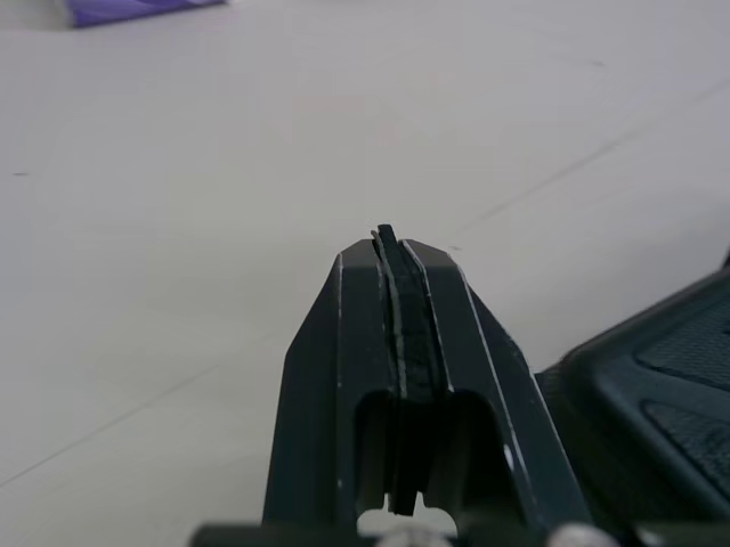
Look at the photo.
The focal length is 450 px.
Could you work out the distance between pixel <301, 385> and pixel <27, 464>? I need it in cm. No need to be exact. Roughly 11 centimetres
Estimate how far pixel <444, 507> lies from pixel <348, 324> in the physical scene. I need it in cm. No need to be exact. Roughly 3 centimetres
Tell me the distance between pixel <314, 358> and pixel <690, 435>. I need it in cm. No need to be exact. Roughly 7 centimetres
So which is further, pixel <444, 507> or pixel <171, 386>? Pixel <171, 386>
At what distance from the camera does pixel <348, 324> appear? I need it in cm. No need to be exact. Roughly 6 centimetres
